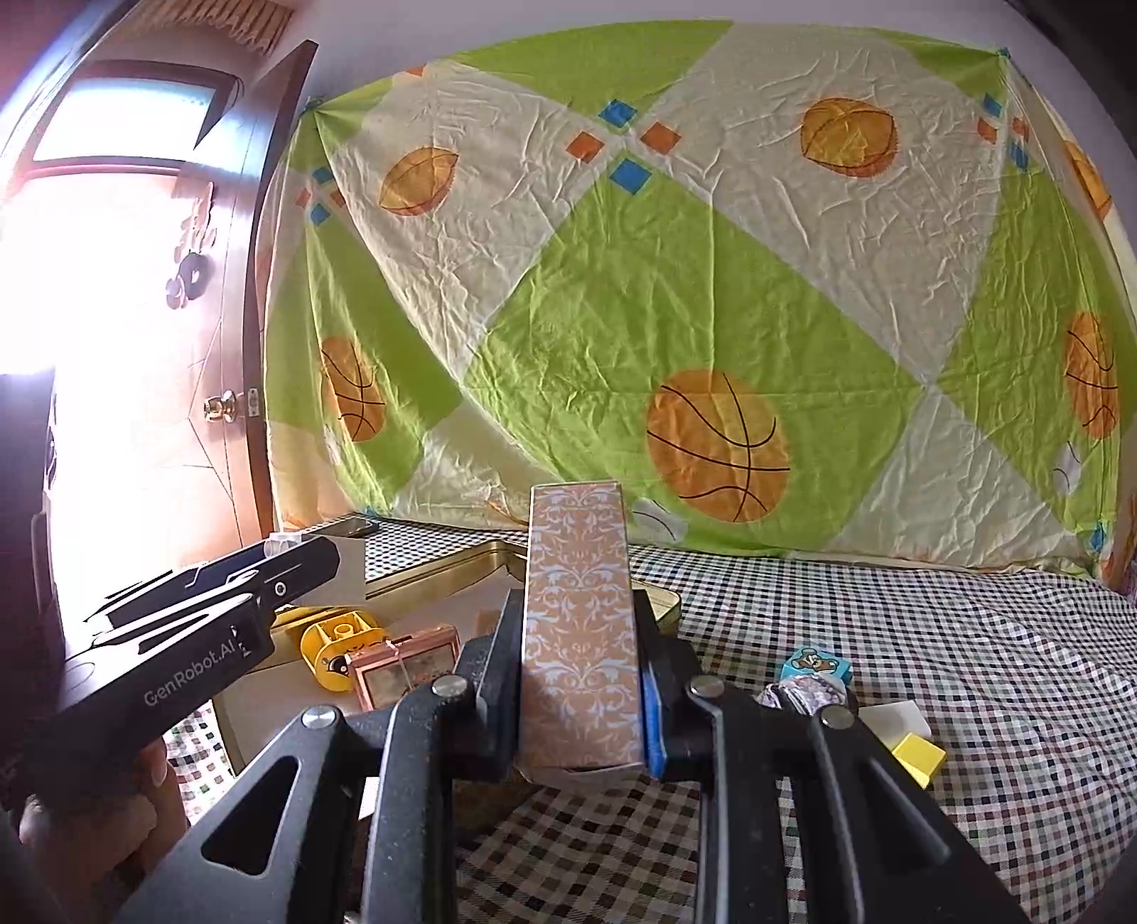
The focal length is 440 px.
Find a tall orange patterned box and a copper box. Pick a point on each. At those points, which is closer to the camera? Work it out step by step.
Tall orange patterned box: pixel (578, 626), depth ≈ 9.2 cm
Copper box: pixel (397, 674), depth ≈ 22.7 cm
Depths: 9.2 < 22.7
Closer: tall orange patterned box
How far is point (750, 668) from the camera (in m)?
0.279
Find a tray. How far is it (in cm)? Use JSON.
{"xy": [440, 569], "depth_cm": 36.2}
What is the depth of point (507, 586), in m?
0.388
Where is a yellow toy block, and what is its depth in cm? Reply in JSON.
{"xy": [337, 642], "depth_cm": 23.1}
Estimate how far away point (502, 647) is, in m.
0.090
